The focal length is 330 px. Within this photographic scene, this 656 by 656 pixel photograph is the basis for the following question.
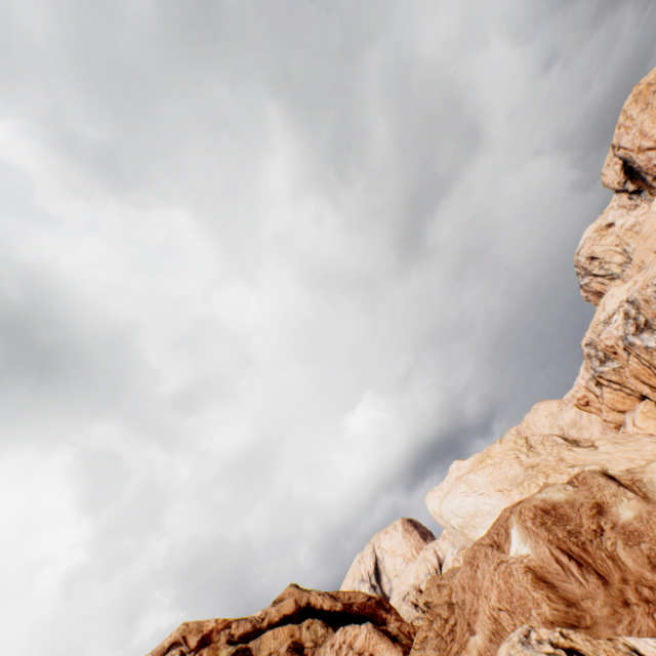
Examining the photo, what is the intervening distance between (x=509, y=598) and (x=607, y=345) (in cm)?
4185

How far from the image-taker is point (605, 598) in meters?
16.0

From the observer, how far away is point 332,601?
30.8 m

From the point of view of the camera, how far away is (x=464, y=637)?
62.1ft

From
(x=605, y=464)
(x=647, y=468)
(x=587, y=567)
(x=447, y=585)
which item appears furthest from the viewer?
(x=605, y=464)

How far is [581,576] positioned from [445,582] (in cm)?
1062

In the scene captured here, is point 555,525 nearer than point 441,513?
Yes

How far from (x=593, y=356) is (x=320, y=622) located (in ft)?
171

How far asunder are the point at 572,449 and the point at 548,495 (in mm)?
10629

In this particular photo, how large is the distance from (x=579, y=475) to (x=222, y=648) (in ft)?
97.3

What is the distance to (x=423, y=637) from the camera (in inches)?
896

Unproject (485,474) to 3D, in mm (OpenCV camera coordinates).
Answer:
(15230, 14139, 31750)

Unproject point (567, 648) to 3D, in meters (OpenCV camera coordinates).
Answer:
(10.77, 14.41, 14.76)

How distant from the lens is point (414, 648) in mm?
22766

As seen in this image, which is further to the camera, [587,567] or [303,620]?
[303,620]

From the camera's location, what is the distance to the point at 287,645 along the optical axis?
84.0 ft

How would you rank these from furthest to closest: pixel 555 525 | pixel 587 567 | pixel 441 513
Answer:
pixel 441 513 → pixel 555 525 → pixel 587 567

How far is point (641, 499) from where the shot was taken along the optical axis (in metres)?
19.1

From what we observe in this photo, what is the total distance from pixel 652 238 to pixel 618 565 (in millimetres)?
53829

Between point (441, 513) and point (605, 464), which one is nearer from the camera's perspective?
point (605, 464)

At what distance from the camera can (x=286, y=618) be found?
28.9 metres

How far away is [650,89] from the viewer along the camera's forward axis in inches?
2559

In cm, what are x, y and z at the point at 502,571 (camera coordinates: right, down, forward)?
(991, 1380, 1859)
